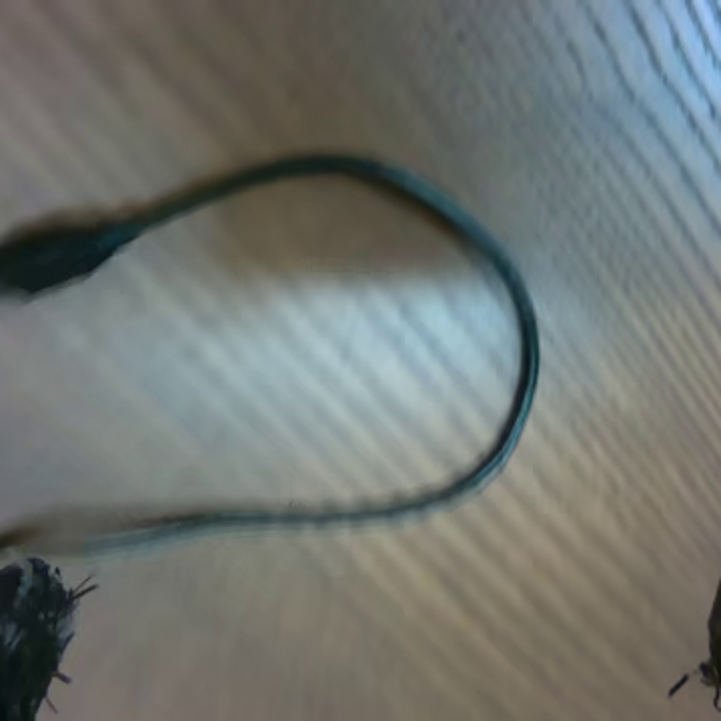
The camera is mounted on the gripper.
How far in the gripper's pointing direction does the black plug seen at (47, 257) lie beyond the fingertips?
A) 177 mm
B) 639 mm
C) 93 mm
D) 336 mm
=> C
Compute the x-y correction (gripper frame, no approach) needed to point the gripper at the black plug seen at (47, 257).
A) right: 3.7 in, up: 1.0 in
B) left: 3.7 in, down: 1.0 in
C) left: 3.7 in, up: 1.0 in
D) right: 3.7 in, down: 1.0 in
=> C
